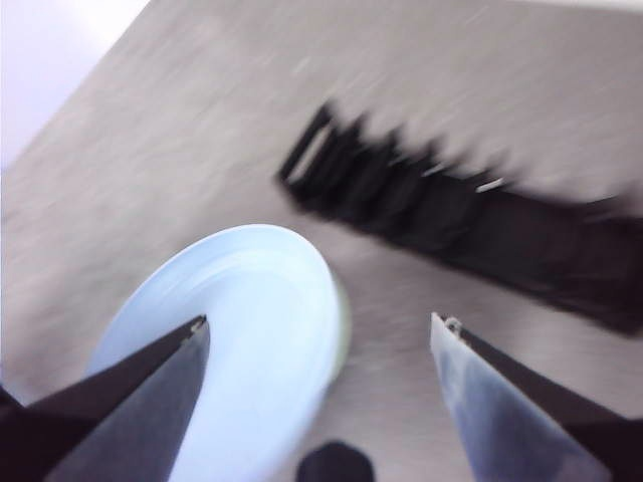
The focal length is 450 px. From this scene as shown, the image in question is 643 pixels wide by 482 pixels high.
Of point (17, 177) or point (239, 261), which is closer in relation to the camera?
point (239, 261)

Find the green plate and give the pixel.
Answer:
(232, 341)

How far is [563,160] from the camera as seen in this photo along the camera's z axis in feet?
1.680

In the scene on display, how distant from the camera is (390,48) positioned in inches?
25.84

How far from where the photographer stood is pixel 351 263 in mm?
529

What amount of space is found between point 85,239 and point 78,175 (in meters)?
0.128

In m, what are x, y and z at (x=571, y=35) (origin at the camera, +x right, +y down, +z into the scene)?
(0.308, -0.261, 0.580)

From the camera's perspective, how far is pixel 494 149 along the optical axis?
0.542 meters

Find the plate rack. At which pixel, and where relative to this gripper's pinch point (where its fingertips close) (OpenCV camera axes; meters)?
[453,222], offset (0.133, -0.044, 0.352)

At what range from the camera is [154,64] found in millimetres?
792

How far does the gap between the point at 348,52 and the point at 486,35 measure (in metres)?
0.195

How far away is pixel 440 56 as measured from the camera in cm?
62.4

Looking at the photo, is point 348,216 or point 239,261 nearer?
point 239,261

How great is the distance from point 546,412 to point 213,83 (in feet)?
2.431

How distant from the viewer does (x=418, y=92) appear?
1.998 ft

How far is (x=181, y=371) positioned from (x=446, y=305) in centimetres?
40.7

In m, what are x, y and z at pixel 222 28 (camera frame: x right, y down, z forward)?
(-0.185, -0.365, 0.785)

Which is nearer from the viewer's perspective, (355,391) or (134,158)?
(355,391)

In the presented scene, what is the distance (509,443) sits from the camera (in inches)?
3.65
